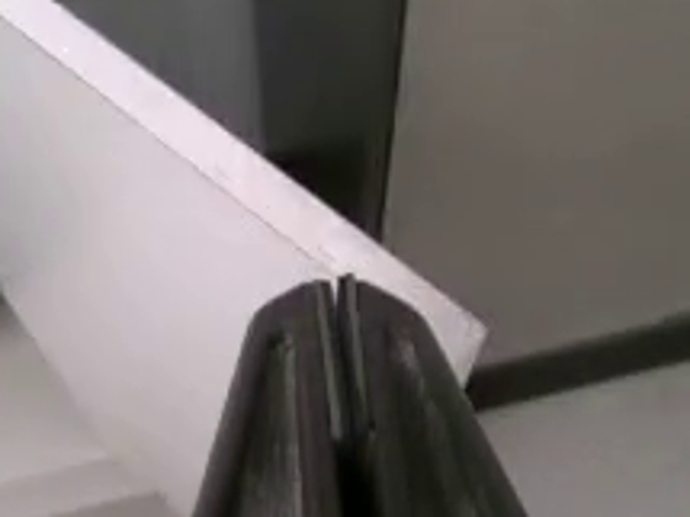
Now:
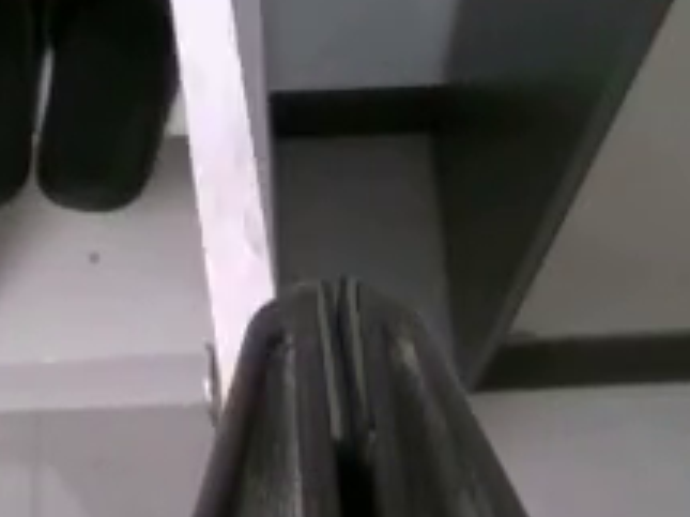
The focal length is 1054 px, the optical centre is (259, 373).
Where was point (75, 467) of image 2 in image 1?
out of view
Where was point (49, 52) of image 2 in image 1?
out of view
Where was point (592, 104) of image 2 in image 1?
[358, 194]
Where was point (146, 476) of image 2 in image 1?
out of view
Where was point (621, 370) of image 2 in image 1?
[485, 399]
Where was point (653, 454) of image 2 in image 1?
[534, 470]
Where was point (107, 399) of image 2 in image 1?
out of view
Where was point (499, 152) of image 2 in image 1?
hidden
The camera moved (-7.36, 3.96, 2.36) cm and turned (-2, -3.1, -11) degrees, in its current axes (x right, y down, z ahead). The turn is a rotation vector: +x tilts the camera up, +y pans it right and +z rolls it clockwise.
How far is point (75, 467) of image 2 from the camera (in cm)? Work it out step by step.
Same point in image 1: out of view, so can't triangulate
Depth ~ 107.8 cm
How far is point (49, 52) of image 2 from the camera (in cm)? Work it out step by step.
Same point in image 1: out of view, so can't triangulate
Depth ~ 74.1 cm
